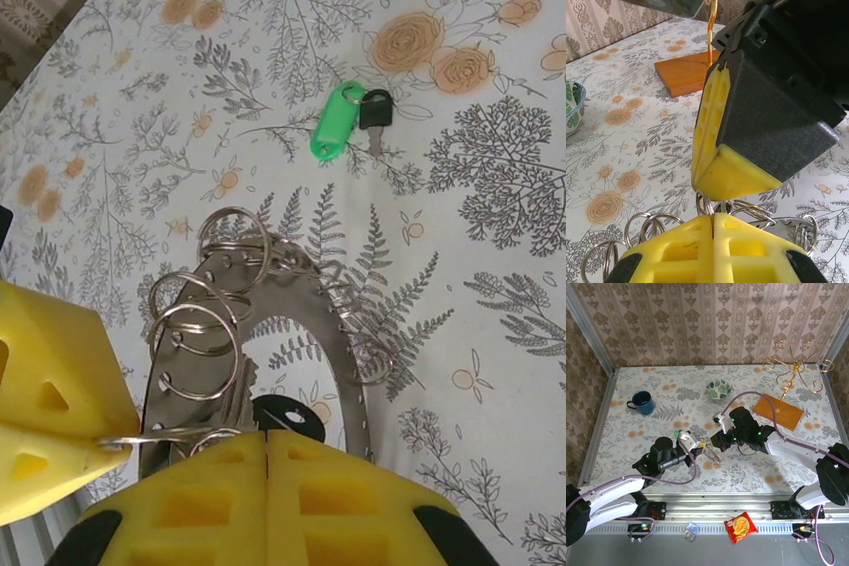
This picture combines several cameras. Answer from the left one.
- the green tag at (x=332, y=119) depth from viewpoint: 26.7 centimeters
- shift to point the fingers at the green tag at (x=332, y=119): right 4.1 centimeters, then up 4.0 centimeters
